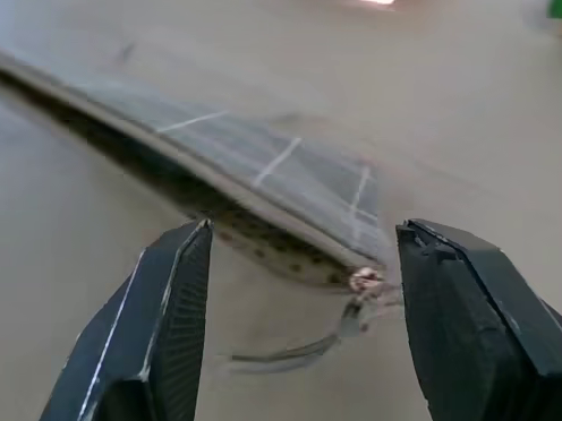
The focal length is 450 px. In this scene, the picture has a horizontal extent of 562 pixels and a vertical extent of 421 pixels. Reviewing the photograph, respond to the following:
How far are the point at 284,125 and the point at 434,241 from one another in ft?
0.692

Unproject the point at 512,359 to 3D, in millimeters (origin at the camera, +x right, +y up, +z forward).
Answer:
(31, -20, 61)

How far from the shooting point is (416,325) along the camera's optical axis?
0.087 meters

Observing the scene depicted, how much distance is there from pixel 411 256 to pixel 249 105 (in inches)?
8.89

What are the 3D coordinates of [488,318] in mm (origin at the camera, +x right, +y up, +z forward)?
(29, -15, 65)

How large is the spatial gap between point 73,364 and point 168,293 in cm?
1.6

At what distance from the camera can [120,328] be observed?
6.3 centimetres

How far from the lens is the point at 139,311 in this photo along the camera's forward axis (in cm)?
6.5

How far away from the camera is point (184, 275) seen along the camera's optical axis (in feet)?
0.246

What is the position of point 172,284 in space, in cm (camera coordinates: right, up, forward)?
(-1.7, -1.2, 7.0)

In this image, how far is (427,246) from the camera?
8.5 cm

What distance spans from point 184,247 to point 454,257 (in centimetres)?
4.7

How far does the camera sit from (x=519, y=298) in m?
0.067

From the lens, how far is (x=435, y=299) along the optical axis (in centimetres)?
7.8

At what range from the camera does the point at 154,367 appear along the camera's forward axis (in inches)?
2.35

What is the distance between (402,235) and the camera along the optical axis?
0.100 metres
